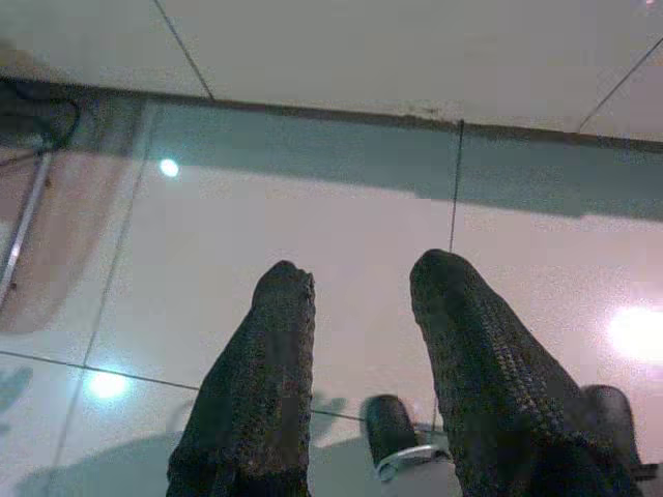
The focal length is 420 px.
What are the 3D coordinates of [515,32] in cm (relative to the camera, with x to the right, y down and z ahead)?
(20.0, -24.0, 45.0)

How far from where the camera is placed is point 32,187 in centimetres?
77.8

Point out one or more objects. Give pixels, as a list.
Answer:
- cable [36, 119]

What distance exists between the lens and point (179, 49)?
57.1 centimetres

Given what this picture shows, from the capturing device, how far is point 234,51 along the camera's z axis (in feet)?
1.822

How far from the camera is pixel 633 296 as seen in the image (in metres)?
0.630

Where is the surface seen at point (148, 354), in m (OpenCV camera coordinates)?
(-0.304, 0.172, 0.680)

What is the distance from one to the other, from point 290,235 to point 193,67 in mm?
297

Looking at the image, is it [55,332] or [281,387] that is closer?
[281,387]

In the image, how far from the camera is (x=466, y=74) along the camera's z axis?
0.529 meters

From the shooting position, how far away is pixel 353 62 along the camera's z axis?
54.1 cm

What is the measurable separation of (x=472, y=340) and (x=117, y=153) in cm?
86.9

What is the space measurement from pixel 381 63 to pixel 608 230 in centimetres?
45.1

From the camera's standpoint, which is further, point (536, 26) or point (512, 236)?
point (512, 236)

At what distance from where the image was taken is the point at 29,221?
0.758 m

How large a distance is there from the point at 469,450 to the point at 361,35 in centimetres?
51.4

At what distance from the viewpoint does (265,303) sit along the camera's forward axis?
0.081 m

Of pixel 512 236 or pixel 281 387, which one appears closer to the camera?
pixel 281 387
